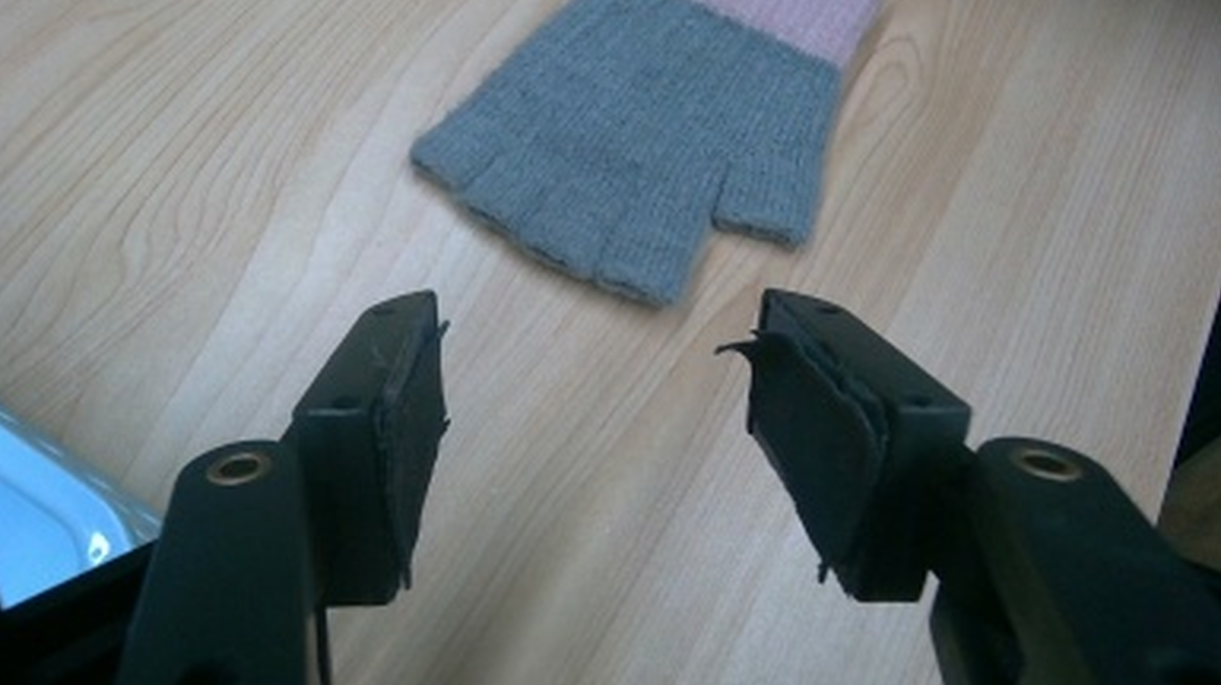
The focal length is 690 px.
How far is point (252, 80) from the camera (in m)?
0.222
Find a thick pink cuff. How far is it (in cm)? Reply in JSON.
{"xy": [816, 14], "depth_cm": 24.4}
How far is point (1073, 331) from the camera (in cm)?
20.2
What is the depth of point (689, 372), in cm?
19.2
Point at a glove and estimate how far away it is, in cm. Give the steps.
Location: (642, 128)
Edge pixels: (504, 64), (823, 158)
Size in pixels = sqrt((823 - 504)^2 + (158 - 64)^2) = 333 px
Actual size ≈ 10.6 cm
Distance from the camera = focal length * actual size / size in pixels = 690 * 10.6 / 333 = 22.0 cm
